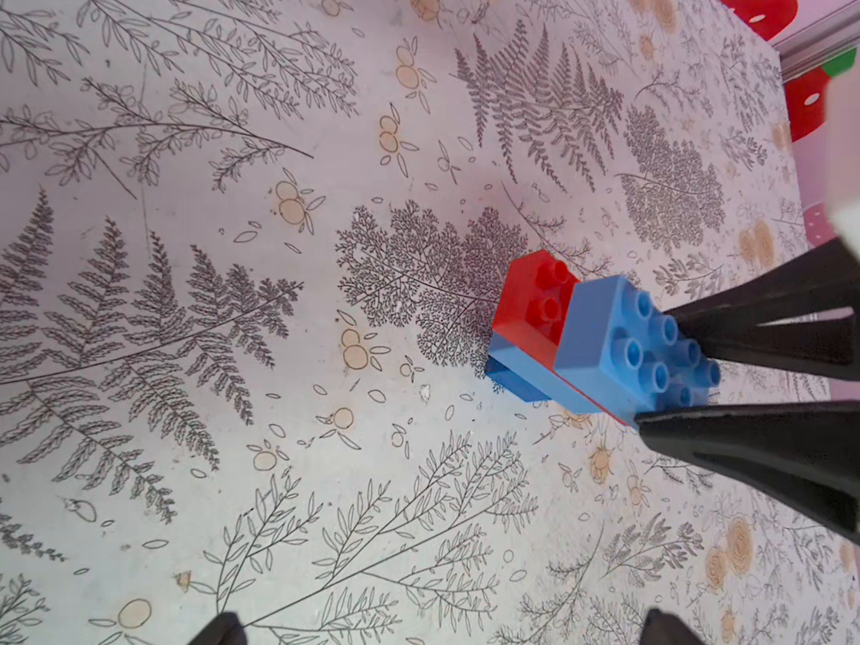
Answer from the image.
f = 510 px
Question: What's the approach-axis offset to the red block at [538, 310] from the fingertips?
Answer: 119 millimeters in the pointing direction.

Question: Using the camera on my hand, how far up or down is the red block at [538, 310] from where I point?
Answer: Offset is 7 millimeters up.

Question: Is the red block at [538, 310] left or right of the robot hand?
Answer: Right, that's it.

